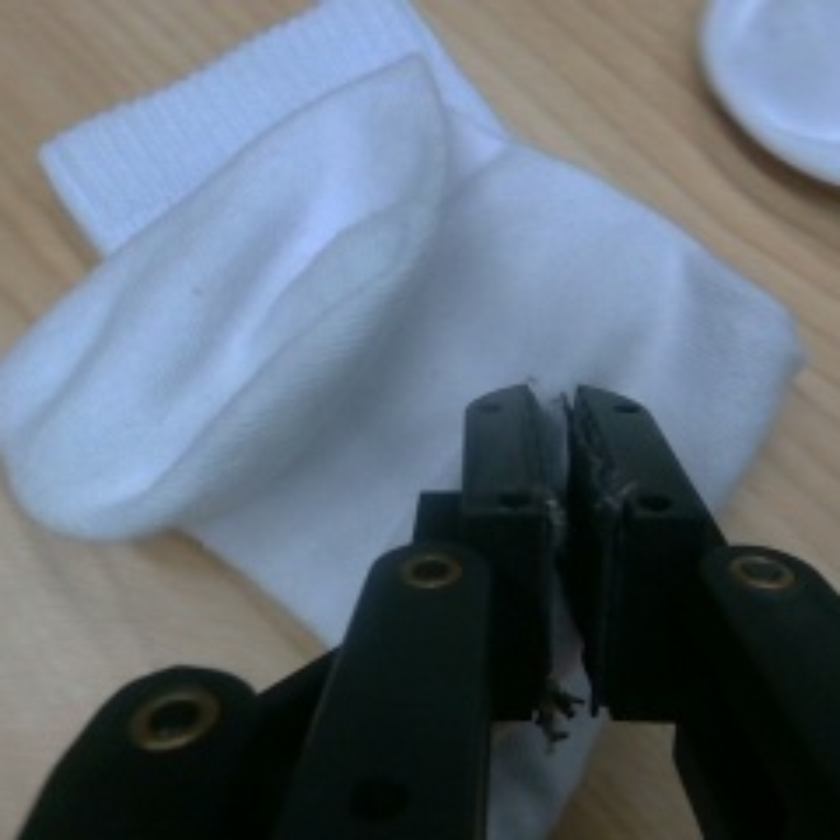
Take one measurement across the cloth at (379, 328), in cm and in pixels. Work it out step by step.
Actual size ≈ 7.7 cm
Endpoints: (208, 543), (525, 147)
Size in the image = √((525 - 208)² + (543 - 147)²) = 507 px
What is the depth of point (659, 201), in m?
0.138
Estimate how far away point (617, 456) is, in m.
0.086
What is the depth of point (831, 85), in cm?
14.1
